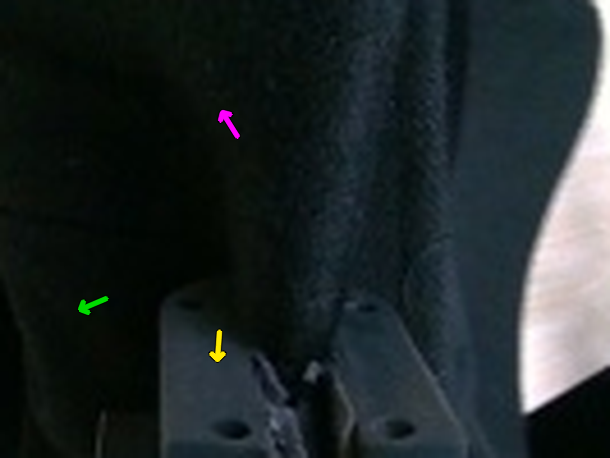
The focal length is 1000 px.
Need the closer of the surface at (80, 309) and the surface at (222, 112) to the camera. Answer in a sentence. The surface at (222, 112) is closer to the camera.
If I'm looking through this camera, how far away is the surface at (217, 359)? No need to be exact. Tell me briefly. 4 inches, roughly.
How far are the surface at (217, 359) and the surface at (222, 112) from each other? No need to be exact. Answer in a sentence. I get 1 inch.
